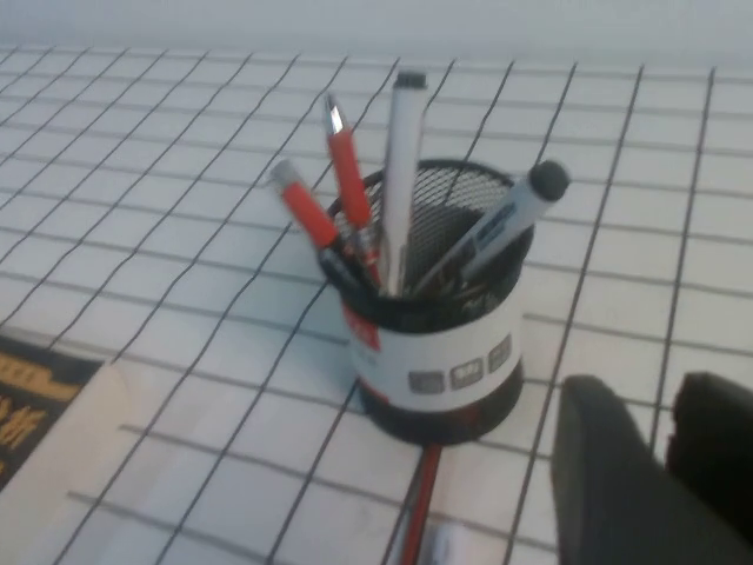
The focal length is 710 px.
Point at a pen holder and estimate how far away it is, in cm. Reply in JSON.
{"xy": [438, 364], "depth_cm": 30.1}
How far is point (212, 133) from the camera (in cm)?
58.5
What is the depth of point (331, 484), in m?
0.335
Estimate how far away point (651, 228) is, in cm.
42.1
